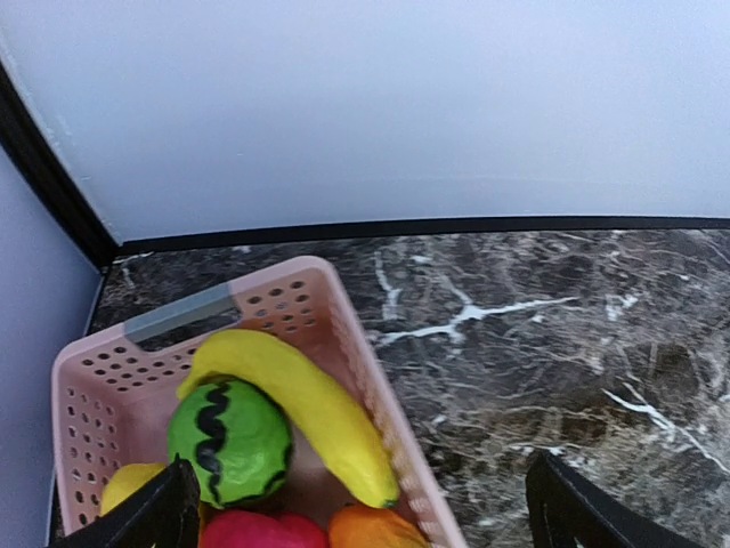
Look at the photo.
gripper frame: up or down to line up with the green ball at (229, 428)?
down
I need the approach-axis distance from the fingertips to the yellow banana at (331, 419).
9.2 cm
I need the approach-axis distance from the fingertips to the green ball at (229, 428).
8.1 cm
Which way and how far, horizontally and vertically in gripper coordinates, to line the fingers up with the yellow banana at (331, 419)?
left 1.6 cm, down 6.8 cm
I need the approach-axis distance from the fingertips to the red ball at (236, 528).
4.0 cm
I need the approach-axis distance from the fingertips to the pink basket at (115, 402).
13.6 cm
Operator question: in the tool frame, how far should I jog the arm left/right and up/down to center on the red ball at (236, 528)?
left 6.6 cm, down 10.5 cm
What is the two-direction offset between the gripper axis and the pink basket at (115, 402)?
left 19.7 cm, down 11.4 cm
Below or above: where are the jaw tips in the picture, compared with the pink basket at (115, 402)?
below
